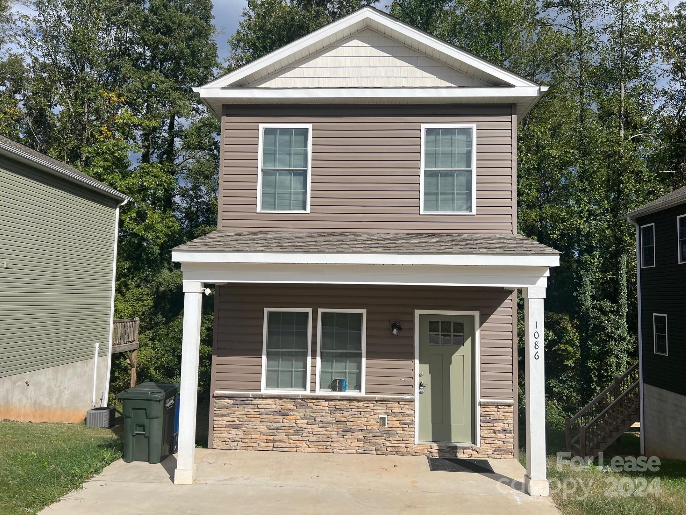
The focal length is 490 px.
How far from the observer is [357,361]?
8.15 meters

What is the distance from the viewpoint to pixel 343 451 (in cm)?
793

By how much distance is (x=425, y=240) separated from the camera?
294 inches

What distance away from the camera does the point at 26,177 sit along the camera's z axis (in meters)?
11.6

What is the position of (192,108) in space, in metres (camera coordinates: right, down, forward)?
(-6.99, -6.91, 23.03)

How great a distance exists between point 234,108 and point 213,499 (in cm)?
613

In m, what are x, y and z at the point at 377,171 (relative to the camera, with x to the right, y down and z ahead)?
(0.60, -1.47, 8.45)

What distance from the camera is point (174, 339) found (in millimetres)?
21297

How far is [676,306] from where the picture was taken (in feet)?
41.8

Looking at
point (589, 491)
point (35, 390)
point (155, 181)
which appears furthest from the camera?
point (155, 181)

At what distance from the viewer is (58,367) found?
12.7 metres

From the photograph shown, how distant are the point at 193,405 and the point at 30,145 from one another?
2019 centimetres

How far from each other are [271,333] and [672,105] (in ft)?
67.9

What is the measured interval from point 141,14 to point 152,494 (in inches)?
900

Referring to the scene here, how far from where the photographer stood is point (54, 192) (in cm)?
1262

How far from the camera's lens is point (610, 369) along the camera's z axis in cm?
1716

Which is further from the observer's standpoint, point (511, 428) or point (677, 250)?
point (677, 250)

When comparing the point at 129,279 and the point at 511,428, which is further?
the point at 129,279

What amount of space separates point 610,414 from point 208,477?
473 inches

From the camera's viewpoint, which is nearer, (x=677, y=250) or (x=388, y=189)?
(x=388, y=189)

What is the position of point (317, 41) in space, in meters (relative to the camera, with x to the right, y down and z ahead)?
(-0.45, -3.76, 8.62)

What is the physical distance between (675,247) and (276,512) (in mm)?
12321

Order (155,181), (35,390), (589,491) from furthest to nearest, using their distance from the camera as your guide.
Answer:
(155,181) → (35,390) → (589,491)
